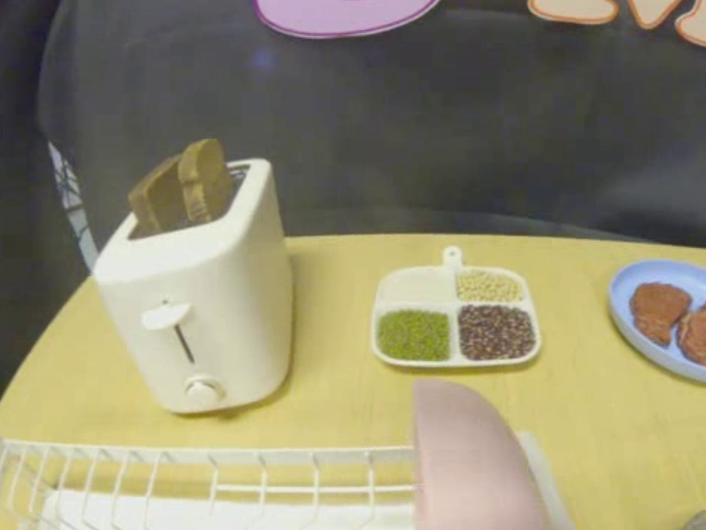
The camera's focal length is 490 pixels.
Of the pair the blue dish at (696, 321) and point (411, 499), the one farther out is the blue dish at (696, 321).
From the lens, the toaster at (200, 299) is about 33.2 cm away.
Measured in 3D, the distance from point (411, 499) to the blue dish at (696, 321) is 38.4 cm.
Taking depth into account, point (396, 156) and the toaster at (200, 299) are 48.5 cm apart.
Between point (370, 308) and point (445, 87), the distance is 39.1 cm.
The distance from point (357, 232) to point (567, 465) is 58.3 cm.
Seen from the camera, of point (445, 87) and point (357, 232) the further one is point (357, 232).
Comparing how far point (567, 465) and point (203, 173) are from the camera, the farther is point (203, 173).
